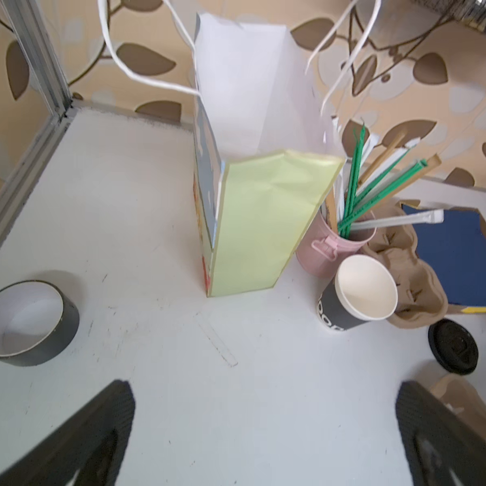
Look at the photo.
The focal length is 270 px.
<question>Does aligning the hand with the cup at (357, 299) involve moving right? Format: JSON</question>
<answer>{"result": true}</answer>
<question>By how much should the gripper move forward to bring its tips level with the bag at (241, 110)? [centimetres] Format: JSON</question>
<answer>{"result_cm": 37.4}</answer>
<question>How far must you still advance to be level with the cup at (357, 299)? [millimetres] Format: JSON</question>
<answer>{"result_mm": 227}</answer>
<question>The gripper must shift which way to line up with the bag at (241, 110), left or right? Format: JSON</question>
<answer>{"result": "left"}</answer>
